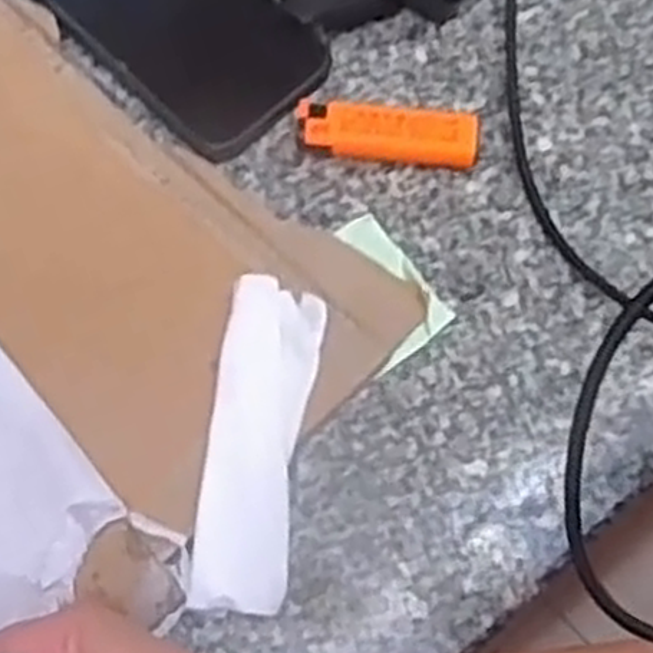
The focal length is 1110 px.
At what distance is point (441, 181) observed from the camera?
1.685ft

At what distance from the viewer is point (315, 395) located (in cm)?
46.2

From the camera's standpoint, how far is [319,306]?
474 mm

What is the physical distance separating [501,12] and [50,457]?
0.298 metres

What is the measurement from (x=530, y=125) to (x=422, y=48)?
0.208 feet

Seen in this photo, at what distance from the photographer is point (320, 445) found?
459 millimetres

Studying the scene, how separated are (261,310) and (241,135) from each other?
94mm

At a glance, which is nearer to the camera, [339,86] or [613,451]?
[613,451]

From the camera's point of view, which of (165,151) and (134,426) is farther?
(165,151)

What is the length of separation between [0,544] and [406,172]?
243 mm

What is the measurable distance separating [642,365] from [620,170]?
94mm

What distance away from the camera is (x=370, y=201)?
0.507 meters

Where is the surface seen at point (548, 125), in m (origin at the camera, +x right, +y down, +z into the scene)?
(0.101, -0.090, 0.527)

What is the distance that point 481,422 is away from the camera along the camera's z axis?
469 millimetres

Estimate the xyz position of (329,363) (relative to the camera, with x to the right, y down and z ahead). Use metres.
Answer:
(0.001, 0.016, 0.471)

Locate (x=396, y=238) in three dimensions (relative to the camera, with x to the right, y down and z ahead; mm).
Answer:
(31, -38, 500)

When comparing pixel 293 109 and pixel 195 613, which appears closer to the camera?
pixel 195 613

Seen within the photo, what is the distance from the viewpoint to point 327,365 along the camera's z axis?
471mm

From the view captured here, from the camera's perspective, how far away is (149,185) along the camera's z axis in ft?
1.639

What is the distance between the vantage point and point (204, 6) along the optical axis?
0.533 meters

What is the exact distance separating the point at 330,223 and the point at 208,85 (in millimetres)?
87
